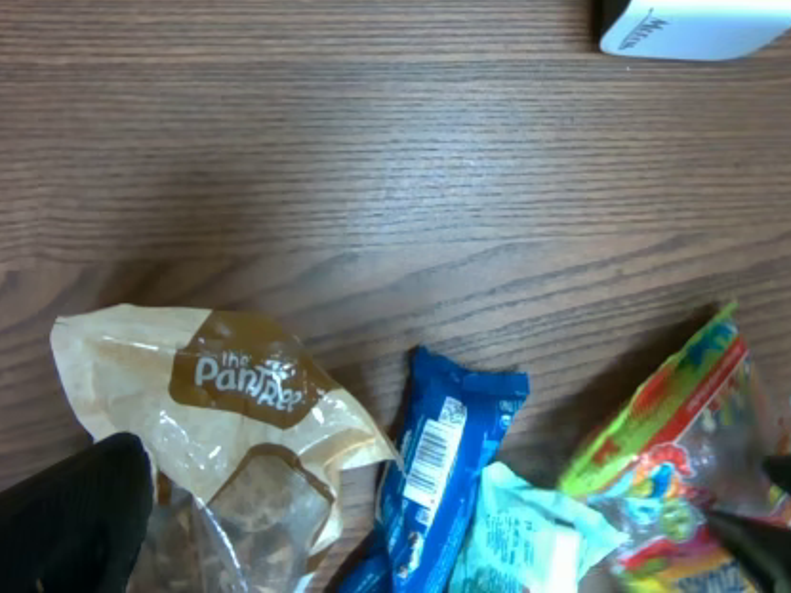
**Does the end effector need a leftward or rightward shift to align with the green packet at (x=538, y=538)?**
right

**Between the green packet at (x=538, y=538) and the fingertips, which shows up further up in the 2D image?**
the fingertips

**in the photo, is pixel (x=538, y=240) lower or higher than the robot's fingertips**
higher

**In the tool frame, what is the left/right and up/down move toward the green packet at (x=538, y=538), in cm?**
3.3 cm to the right, 17.2 cm down

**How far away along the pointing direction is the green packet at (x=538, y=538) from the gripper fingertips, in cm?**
approx. 12.7 cm

